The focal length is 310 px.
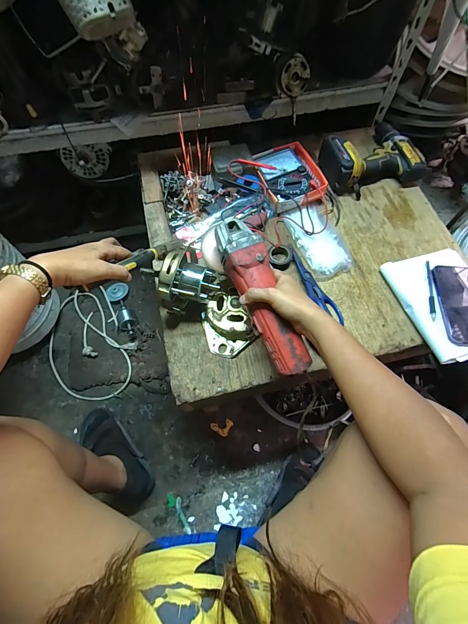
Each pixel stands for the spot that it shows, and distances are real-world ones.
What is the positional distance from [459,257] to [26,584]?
85.1 centimetres

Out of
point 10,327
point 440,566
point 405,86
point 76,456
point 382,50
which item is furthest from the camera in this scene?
point 405,86

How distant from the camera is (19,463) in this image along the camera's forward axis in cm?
37.7

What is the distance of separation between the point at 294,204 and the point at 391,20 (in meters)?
0.471

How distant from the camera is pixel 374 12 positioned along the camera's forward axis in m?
0.648

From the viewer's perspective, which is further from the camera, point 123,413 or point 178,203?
point 123,413

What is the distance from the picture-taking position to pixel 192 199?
27.00 inches

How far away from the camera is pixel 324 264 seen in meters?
0.626

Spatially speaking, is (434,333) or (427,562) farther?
(434,333)

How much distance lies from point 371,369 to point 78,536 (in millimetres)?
416

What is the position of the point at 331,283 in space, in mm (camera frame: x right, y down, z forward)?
(200, -60, 627)

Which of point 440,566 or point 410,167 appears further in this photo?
point 410,167

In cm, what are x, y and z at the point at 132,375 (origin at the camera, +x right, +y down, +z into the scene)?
(-28.0, 17.5, 87.2)

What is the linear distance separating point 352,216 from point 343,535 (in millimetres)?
596

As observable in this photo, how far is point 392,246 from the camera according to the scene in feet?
2.169

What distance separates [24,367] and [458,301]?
1072 millimetres

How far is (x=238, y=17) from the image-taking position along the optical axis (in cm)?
65.8

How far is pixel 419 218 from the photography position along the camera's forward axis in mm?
690

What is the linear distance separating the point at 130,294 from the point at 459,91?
1050 millimetres

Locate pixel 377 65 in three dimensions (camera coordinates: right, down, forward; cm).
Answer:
(36.0, -61.8, 74.7)

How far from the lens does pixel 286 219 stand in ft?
2.251

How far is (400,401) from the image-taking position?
1.052 feet

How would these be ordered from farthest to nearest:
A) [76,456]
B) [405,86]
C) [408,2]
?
[405,86] → [408,2] → [76,456]
